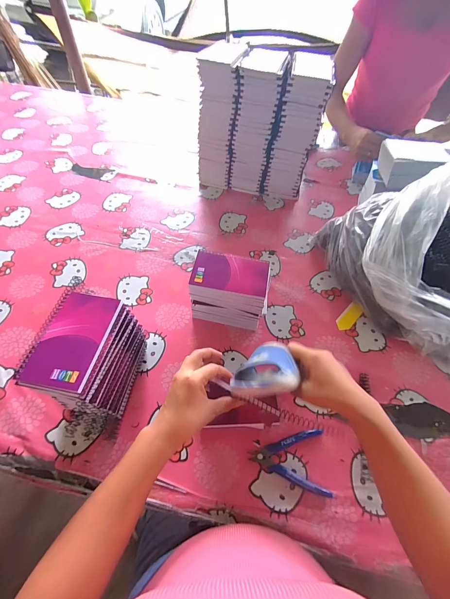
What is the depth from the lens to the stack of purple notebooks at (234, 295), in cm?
51.5
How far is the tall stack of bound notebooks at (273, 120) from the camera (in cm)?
71.2
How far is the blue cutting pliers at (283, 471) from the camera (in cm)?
41.3
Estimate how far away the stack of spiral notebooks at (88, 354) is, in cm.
41.0
